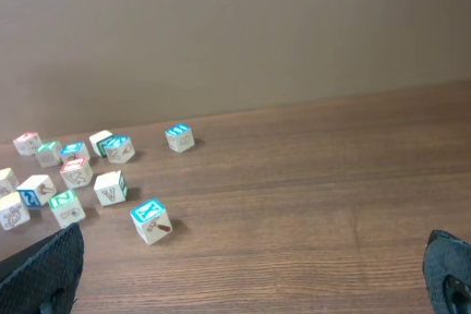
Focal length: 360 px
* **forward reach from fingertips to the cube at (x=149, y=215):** 21.4 cm
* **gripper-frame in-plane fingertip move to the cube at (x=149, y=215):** 10.8 cm to the left, then 17.1 cm down
